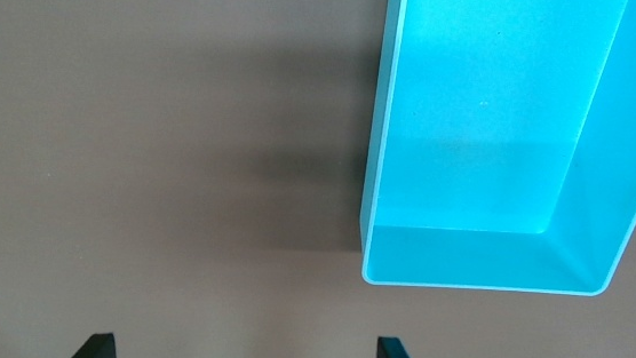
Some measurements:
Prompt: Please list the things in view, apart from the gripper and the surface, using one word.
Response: Bin

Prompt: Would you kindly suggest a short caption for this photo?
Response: Blue bin on a plain grey-brown surface

Prompt: The blue box at [381, 140] closer than 60cm to the fingertips? (Y/N)
Response: Y

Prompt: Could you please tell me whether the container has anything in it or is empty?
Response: The container looks empty in the part that is visible.

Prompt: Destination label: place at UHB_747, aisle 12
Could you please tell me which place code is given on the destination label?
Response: The place code on the label is UHB_747.

